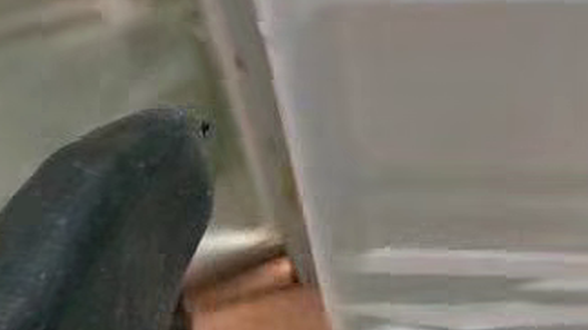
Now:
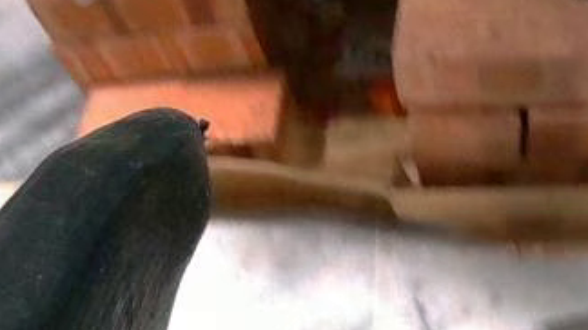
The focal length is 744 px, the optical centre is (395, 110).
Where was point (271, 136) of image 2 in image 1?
out of view
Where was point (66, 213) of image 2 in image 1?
on the gripper
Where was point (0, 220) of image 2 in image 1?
on the gripper
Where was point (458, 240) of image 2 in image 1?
out of view
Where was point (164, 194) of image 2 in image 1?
on the gripper
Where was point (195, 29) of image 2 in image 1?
out of view
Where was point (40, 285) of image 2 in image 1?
on the gripper
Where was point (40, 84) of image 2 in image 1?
out of view
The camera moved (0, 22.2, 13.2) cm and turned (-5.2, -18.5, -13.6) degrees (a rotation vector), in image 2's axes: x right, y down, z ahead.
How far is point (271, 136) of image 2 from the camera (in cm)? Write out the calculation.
In image 1: out of view, so can't triangulate
Depth by eye ~ 72.2 cm
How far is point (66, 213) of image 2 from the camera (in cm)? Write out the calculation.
In image 1: it moves with the camera, so can't triangulate
Depth by eye ~ 6.8 cm
